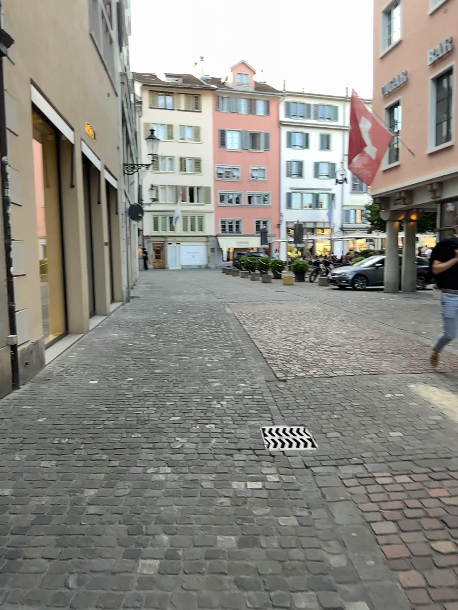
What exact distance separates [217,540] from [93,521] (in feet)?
2.09

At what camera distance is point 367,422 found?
4.08 meters

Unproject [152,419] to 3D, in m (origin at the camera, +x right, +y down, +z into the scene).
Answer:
(-0.61, 0.98, 4.11)

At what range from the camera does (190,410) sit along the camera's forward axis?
14.4 ft

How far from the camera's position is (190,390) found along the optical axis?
4957 mm

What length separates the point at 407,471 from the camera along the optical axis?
3.14 m

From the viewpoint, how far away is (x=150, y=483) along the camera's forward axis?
9.75 feet

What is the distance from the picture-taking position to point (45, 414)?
4211mm

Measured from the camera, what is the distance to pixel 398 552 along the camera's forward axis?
7.53 ft

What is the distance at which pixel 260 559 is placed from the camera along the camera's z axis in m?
2.26

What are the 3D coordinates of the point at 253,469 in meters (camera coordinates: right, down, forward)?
(0.16, 1.09, 3.23)

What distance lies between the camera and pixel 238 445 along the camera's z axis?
11.9ft

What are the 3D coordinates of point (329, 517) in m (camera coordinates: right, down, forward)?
(0.53, 1.14, 2.64)

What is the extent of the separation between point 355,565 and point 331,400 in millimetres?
2483

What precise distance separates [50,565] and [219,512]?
34.0 inches
